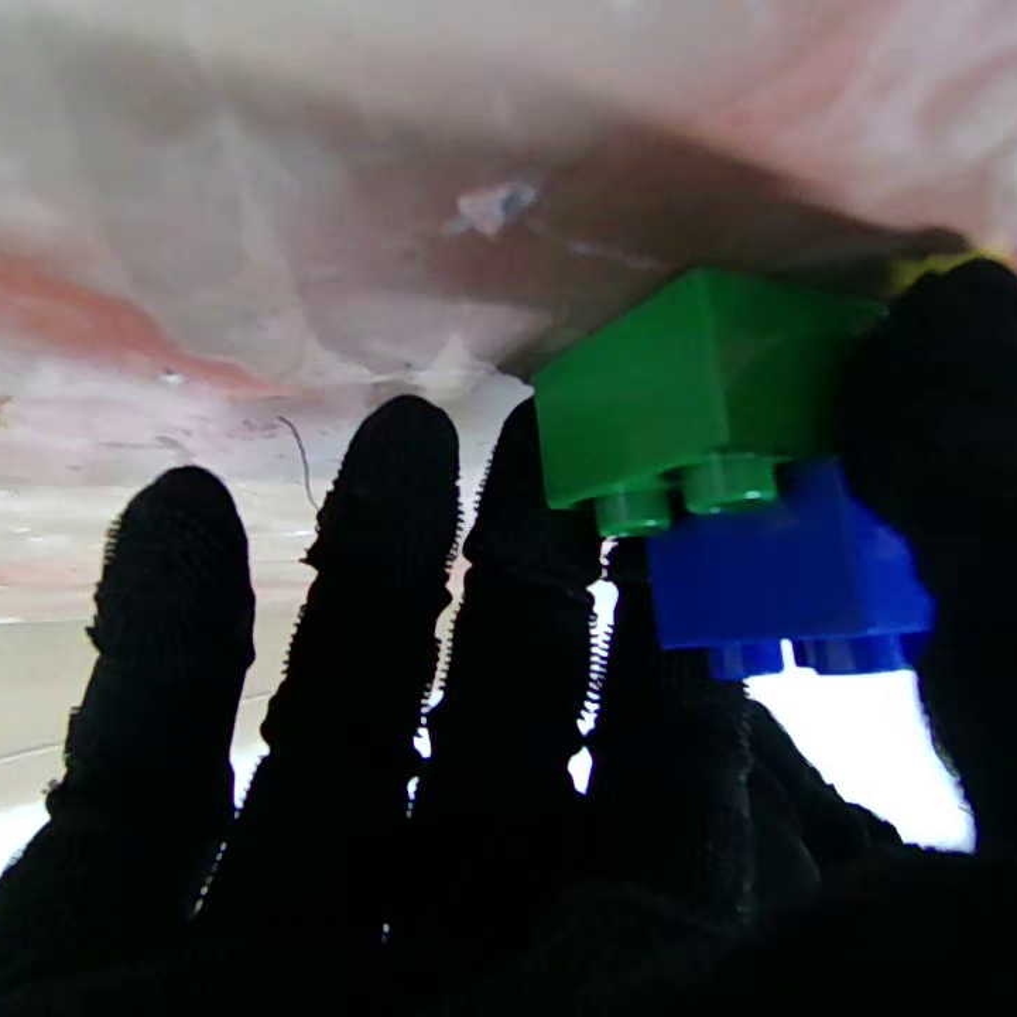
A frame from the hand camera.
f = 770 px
Planning a pinch grasp on the green end brick near [681, 400]: how wide is it? (Unit: centimeters) Reply in plain English.
Answer: The estimated width of the green end brick near [681, 400] is 2.4cm.
